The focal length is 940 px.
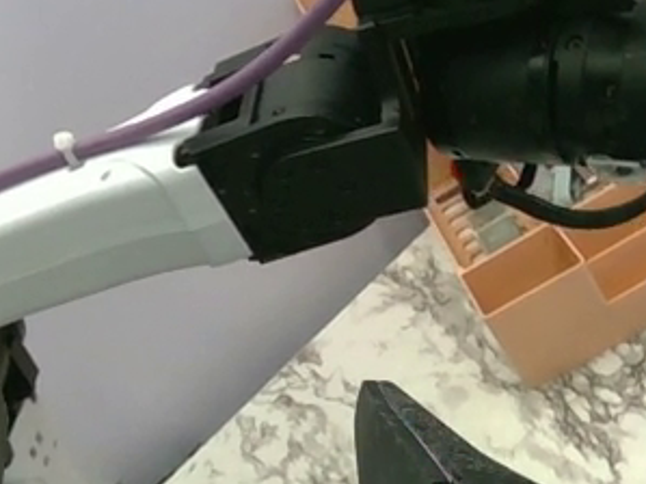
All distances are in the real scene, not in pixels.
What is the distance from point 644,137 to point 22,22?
0.61 meters

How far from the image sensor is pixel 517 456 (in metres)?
0.72

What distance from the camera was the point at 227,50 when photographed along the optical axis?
2.887 feet

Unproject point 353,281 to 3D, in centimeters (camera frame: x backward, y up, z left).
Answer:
(-101.9, -4.4, -3.0)

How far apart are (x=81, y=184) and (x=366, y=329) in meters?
0.59

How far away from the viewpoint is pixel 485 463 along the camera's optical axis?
0.11 metres

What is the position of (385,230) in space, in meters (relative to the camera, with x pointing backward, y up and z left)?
(-1.023, 0.012, -0.064)

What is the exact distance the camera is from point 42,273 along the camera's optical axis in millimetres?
382

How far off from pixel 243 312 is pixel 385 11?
674 mm

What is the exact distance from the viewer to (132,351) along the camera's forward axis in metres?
0.91

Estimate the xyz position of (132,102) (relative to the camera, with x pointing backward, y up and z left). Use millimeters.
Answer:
(-844, 126, 174)

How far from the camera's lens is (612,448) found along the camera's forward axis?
68.6 cm

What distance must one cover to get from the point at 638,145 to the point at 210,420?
29.21 inches

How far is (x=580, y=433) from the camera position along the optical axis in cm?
70.8

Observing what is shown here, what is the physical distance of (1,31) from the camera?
770 millimetres

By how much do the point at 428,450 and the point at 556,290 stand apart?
2.046ft

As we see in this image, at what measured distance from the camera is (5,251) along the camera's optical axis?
377mm
